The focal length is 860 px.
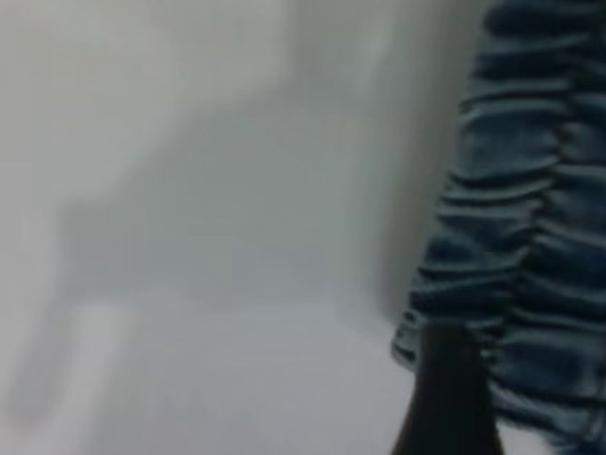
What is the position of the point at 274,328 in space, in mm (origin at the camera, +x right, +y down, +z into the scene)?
(-6, 22, 184)

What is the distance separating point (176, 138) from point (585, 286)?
0.268ft

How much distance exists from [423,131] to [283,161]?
2.8 centimetres

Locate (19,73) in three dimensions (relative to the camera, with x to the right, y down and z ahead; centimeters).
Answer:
(-5.3, -2.9, 16.3)

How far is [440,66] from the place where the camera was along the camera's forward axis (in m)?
0.162

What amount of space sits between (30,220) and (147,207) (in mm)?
23

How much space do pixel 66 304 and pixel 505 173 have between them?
9.1 cm

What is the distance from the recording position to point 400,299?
0.179m

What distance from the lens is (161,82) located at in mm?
165

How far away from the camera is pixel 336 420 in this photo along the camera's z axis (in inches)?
7.60

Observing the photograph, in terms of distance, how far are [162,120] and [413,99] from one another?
48 millimetres

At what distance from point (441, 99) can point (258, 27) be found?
0.038 metres

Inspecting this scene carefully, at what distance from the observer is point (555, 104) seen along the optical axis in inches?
5.84

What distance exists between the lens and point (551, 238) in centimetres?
15.4

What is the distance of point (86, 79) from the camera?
6.45 inches

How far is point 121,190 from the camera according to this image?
6.70 inches

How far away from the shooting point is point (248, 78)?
6.49 inches

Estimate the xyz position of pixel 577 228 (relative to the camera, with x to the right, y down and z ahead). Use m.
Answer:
(0.049, 0.000, 0.153)
